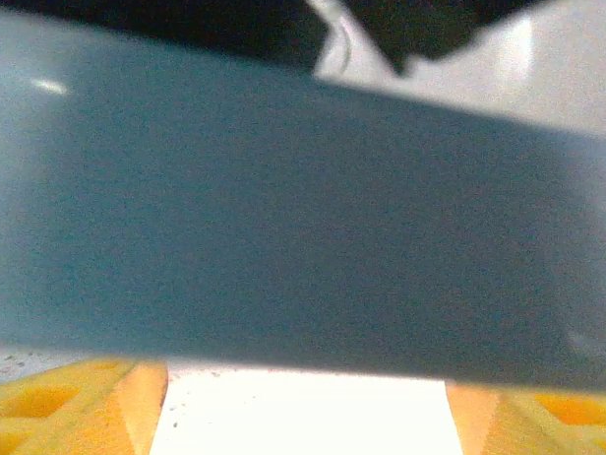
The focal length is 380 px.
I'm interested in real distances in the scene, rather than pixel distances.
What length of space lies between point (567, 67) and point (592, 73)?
0.065 feet

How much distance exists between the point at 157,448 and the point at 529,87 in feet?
0.94

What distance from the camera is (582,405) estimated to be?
0.227 ft

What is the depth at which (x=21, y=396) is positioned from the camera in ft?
0.22

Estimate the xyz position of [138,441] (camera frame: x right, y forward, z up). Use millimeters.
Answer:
(-35, 80, -45)

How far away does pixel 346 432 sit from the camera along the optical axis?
17.7cm

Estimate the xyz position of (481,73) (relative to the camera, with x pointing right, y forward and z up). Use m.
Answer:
(0.111, 0.236, 0.095)

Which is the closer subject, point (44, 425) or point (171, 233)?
point (171, 233)

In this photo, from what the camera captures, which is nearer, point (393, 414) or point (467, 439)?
point (467, 439)

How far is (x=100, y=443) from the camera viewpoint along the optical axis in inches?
2.59

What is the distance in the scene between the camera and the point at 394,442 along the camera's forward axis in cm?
18.0

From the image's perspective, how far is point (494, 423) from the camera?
0.235ft

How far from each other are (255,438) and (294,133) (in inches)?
6.79

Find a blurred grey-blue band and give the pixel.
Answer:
(299, 218)

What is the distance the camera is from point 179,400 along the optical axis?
16.7cm

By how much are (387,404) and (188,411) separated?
0.09m

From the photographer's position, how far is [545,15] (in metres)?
0.26

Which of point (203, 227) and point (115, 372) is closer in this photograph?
point (203, 227)
